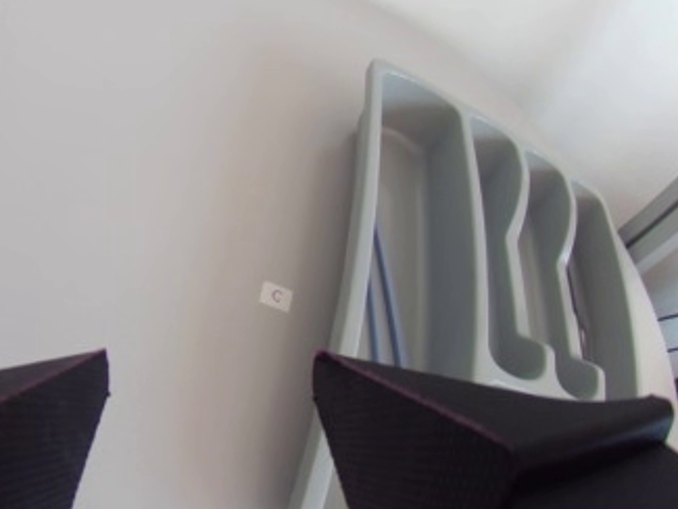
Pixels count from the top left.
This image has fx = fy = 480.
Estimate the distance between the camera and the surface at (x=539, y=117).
Around 71.0 centimeters.

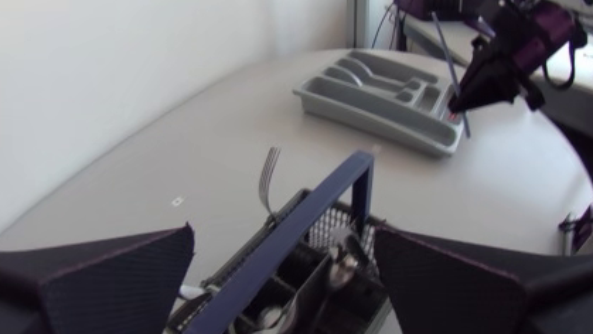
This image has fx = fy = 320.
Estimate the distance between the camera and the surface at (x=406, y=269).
Around 8.4 centimeters.

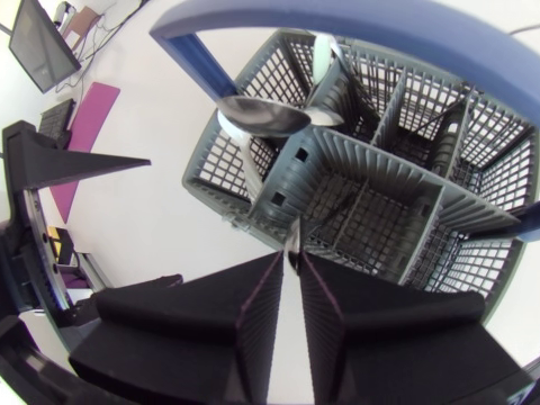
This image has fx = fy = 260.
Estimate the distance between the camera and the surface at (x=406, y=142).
Around 22.2 centimeters.

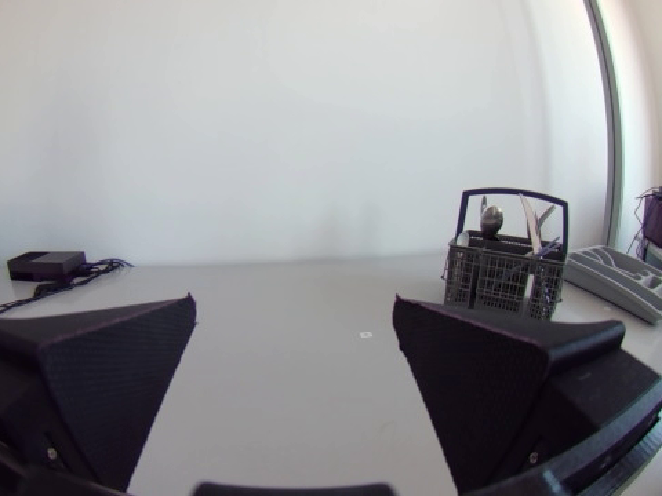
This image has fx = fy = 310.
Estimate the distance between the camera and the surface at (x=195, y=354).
Around 39.4 centimeters.

